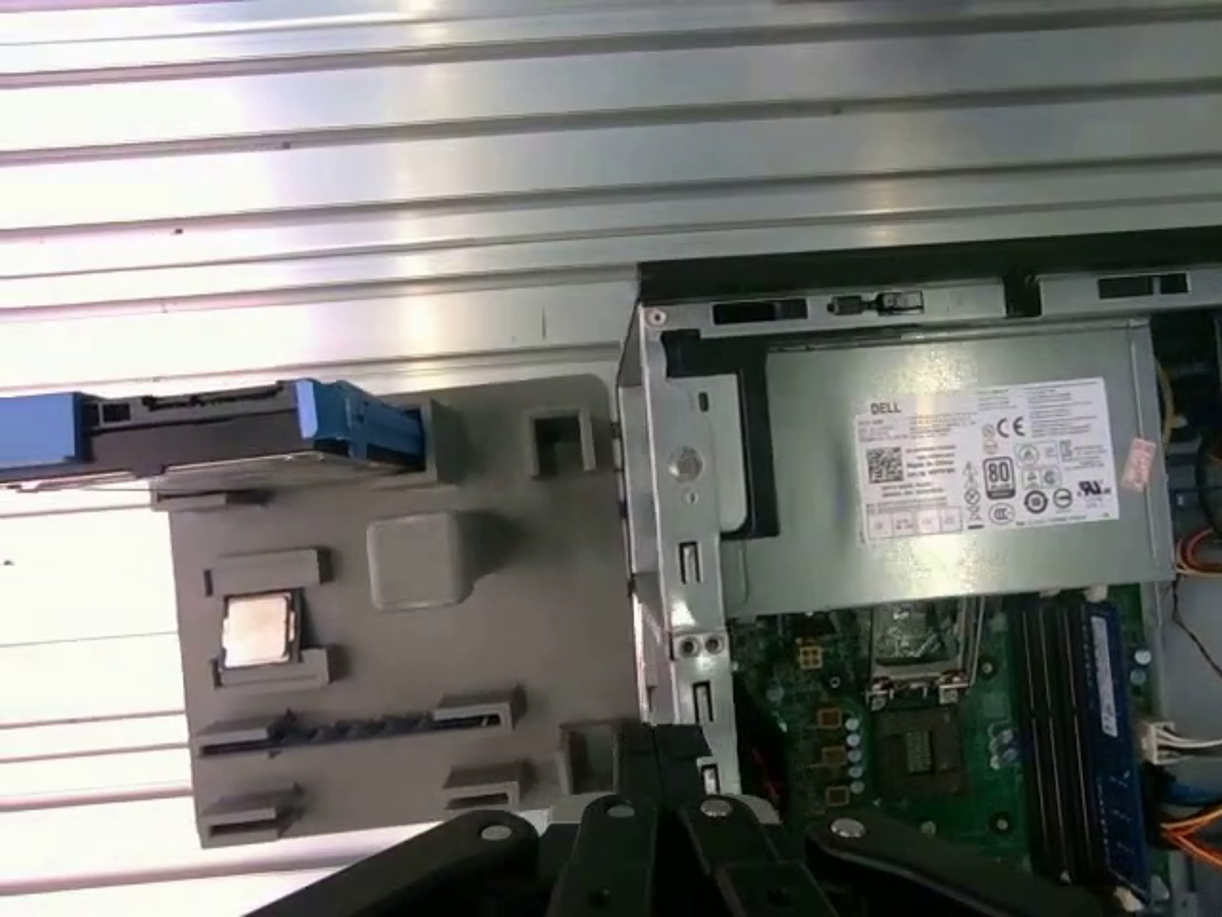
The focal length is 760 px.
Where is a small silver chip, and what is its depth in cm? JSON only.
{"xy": [260, 621], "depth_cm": 35.6}
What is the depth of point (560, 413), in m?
0.338
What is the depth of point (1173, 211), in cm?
39.5
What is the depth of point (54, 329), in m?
0.378
